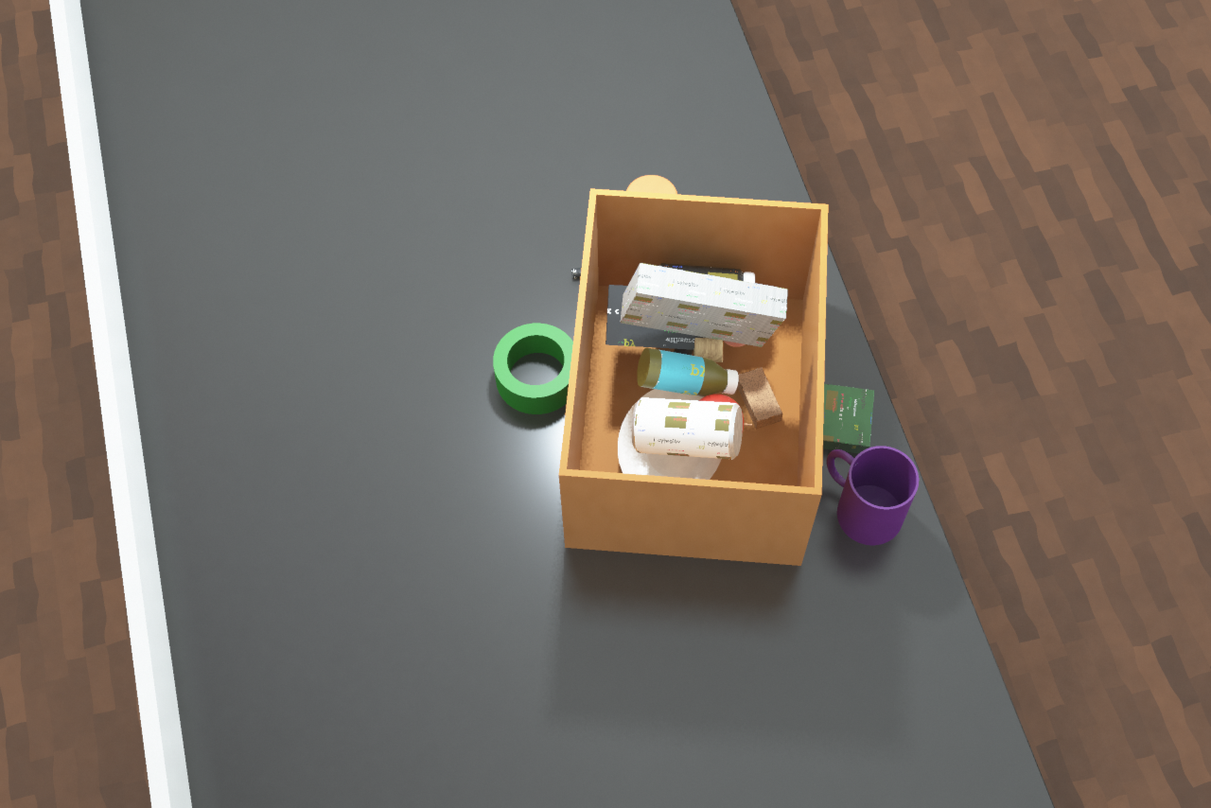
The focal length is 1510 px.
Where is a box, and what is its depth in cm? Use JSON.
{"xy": [759, 398], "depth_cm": 198.8}
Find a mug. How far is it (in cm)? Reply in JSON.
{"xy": [878, 486], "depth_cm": 195.1}
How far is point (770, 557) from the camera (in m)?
1.892
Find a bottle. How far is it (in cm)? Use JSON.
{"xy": [684, 374], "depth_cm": 182.5}
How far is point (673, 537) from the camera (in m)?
1.862
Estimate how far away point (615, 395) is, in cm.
201.8
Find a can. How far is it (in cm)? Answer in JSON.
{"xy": [687, 428], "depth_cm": 175.4}
